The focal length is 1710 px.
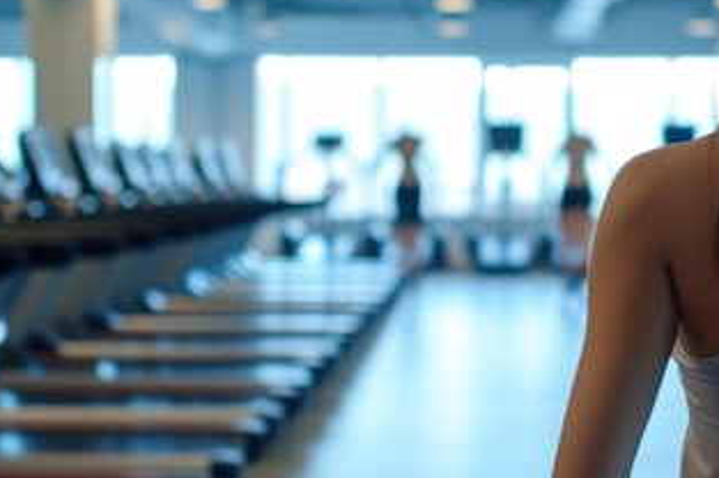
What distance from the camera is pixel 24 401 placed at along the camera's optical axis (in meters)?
6.24

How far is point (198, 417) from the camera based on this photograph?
5.61 metres

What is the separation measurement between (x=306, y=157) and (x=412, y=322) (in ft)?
28.4

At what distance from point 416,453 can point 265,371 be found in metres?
1.19

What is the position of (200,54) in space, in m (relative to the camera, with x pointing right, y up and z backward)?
(-1.77, 2.07, -19.24)

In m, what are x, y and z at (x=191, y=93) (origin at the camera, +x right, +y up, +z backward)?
(-1.88, 1.64, -19.32)

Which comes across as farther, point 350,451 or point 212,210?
point 212,210

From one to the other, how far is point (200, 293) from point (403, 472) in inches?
250

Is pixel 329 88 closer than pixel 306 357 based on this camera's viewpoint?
No

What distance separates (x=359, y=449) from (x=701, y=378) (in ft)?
16.8

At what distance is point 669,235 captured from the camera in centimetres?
102

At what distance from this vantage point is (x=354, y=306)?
10.4 meters

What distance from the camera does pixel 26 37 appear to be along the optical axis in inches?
488

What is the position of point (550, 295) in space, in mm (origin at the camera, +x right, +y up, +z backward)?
(1636, -484, -14660)

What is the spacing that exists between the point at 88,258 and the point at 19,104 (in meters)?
9.24

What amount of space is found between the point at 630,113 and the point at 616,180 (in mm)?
19131

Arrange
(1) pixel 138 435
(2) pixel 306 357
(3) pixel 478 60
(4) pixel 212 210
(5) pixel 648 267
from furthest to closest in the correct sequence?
(3) pixel 478 60, (4) pixel 212 210, (2) pixel 306 357, (1) pixel 138 435, (5) pixel 648 267

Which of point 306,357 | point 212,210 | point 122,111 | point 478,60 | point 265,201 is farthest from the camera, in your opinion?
point 478,60

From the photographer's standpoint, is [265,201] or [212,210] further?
[265,201]

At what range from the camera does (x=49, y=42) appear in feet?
40.3

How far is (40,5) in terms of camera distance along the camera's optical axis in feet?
40.5

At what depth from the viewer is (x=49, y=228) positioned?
274 inches

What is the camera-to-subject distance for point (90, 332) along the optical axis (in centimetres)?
867
